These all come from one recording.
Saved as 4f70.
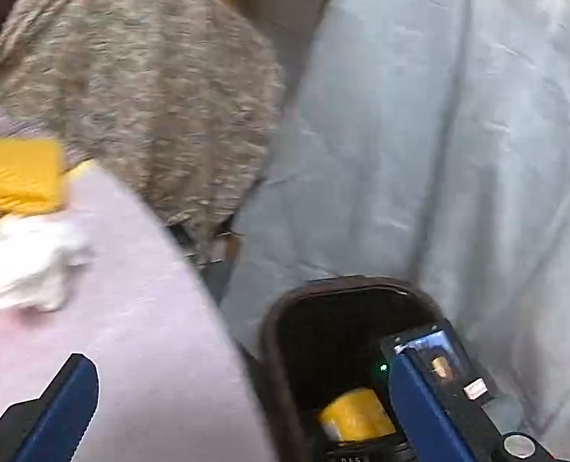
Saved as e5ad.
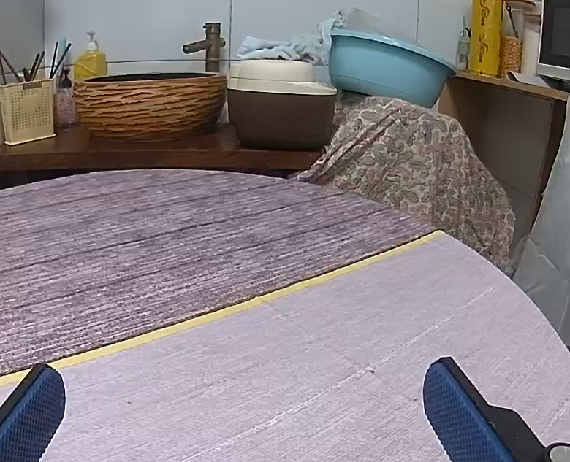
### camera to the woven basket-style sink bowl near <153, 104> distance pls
35.4 in.

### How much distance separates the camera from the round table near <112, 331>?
12.7 in.

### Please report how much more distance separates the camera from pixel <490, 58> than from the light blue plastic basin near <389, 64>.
6.8 in.

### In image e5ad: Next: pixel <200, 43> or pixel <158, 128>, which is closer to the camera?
Pixel <158, 128>.

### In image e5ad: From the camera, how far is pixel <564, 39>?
34.1 in.

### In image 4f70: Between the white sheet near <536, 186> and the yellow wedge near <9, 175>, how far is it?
17.8 in.

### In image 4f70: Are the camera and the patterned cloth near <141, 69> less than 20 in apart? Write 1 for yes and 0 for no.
0

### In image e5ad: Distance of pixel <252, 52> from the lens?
35.6 in.

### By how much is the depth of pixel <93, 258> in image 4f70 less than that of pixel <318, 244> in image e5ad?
9.7 in.

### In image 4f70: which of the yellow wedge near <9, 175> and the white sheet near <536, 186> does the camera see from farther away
The white sheet.

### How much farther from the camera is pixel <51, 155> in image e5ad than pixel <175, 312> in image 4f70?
25.4 in.

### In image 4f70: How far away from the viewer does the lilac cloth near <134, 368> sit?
8.2 in.

